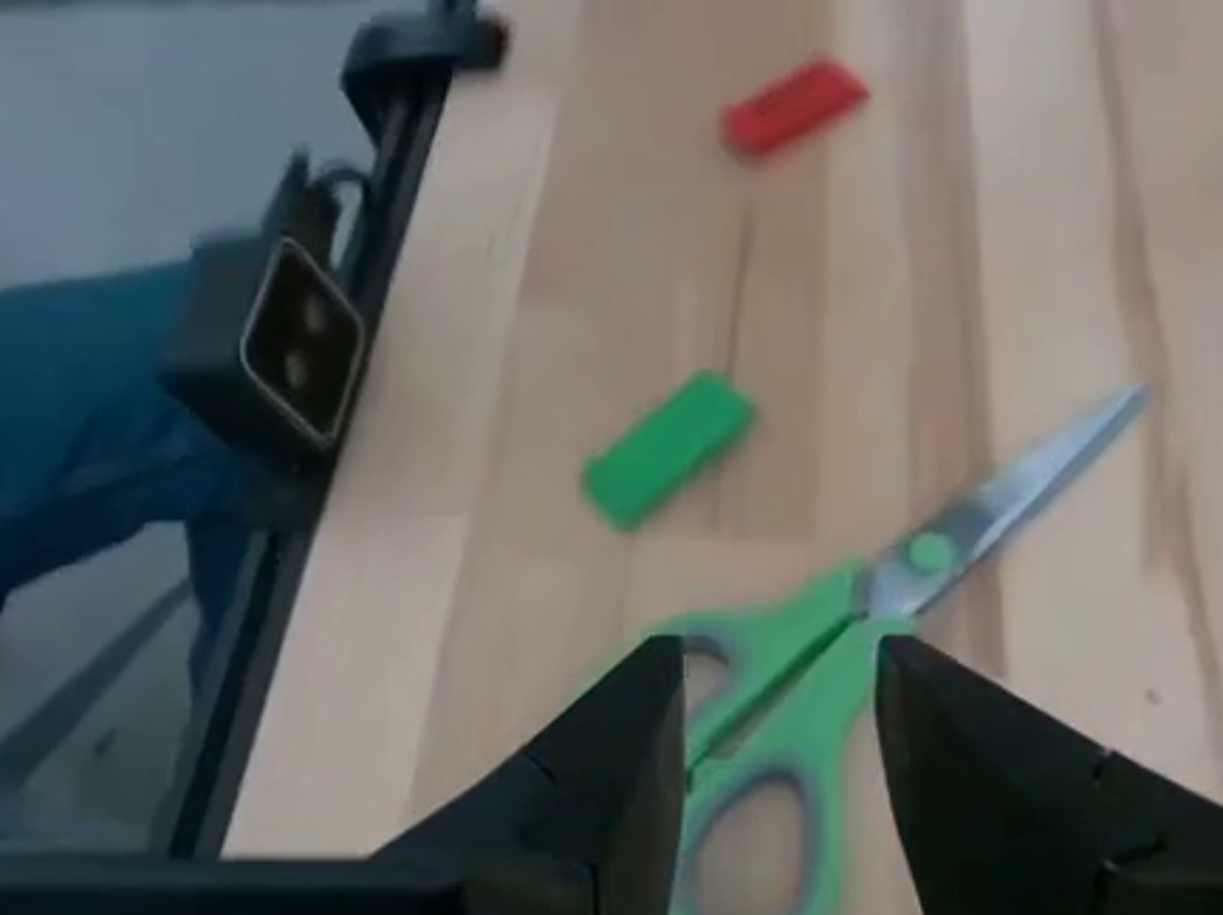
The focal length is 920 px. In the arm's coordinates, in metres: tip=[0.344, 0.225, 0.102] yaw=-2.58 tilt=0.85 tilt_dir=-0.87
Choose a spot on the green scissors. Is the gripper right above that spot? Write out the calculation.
Green scissors: at (809, 636)
Going straight down, the gripper lands at: (810, 814)
Error right in the picture ≈ 0.003 m
Error up in the picture ≈ 0.040 m
Picture right, in the arm's axes = (cos(yaw), sin(yaw)) = (cos(-2.58), sin(-2.58)) = (-0.846, -0.533)
Picture up, in the arm's axes = (-sin(yaw), cos(yaw)) = (0.533, -0.846)
Move = error right × picture right + error up × picture up = 0.003 × (-0.846, -0.533) + 0.040 × (0.533, -0.846) = (0.019, -0.035) m
Target = tip + move = (0.344, 0.225) + (0.019, -0.035) = (0.363, 0.190) m
Distance to move = √(0.019² + (-0.035)²) = 0.040 m
Lined up (within 0.02 m)? 0.040 ≥ 0.02, so no
